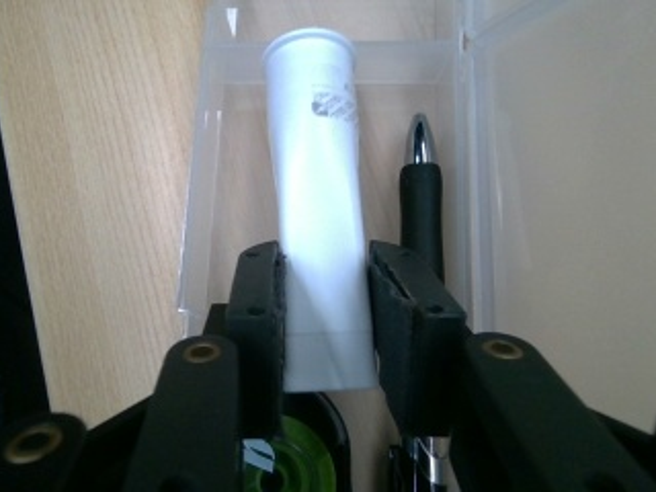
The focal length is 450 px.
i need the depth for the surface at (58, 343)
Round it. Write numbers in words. Twelve centimetres
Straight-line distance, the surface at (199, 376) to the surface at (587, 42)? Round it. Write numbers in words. Fifteen centimetres
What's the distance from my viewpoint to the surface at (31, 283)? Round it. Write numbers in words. Thirteen centimetres
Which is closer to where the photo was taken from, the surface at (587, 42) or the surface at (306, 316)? The surface at (306, 316)
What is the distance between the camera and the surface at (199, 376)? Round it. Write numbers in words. Six centimetres
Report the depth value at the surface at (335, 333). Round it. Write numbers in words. Nine centimetres
